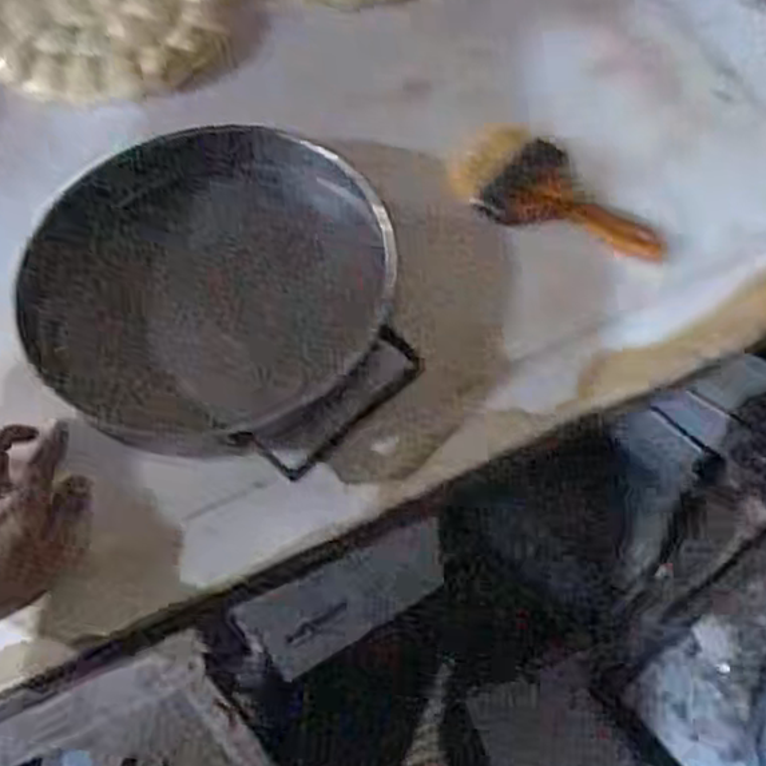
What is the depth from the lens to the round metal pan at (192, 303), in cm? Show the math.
Edge pixels: (24, 356), (420, 356)
Actual size across the line of sight ≈ 34.2 cm
Apparent size = 420 − 24 = 396 px
Focal length ≈ 940 px
Distance = focal length × actual size ÷ apparent size = 940 × 34.2 ÷ 396 = 81.2 cm
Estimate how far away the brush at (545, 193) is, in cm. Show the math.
Edge pixels: (455, 161), (667, 253)
Actual size across the line of sight ≈ 20.8 cm
Apparent size = √((667 − 455)² + (253 − 161)²) = 231 px
Distance = focal length × actual size ÷ apparent size = 940 × 20.8 ÷ 231 = 84.6 cm
